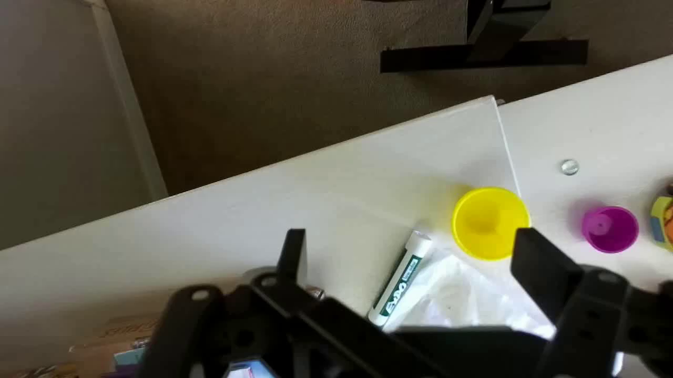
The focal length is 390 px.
[request] Please report the distance between the lens and the point at [588, 49].
[reply] I'd estimate 123.3 cm.
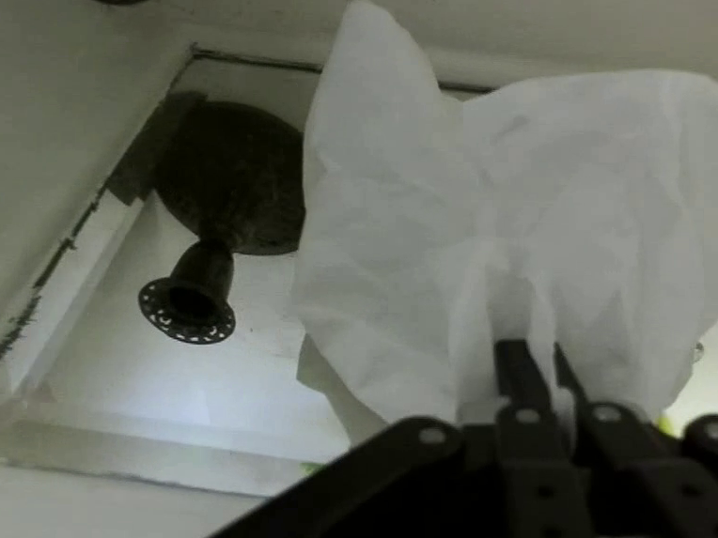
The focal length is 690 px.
[request] Please report the distance between the lens and the white paper towel near [572, 188].
[reply] I'd estimate 16.3 cm.
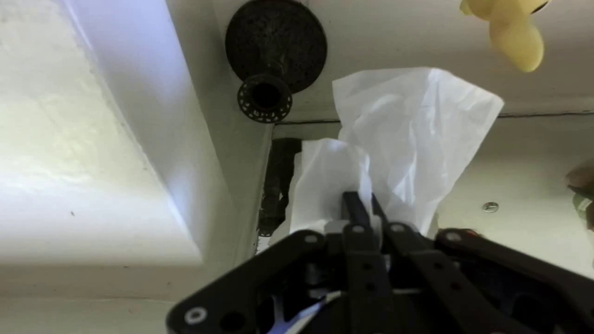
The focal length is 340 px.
[request] Please report the distance between the lens and the paper towel near [417, 129].
[reply] I'd estimate 16.3 cm.
